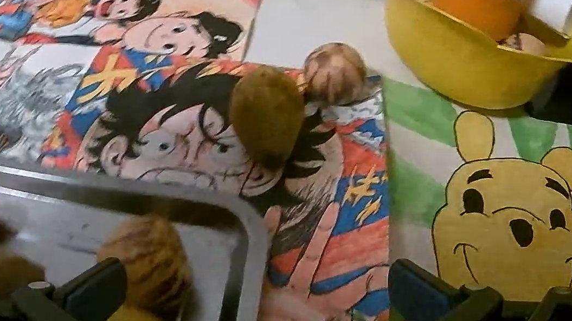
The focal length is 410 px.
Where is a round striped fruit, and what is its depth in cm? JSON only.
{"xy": [334, 74], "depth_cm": 30.0}
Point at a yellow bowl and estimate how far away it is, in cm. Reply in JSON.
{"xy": [470, 64], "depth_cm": 27.0}
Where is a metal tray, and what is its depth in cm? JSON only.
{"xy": [253, 242], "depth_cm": 23.8}
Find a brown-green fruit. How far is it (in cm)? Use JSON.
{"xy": [267, 112], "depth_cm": 26.2}
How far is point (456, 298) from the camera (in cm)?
8.8
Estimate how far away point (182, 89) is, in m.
0.334
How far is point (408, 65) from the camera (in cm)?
33.9
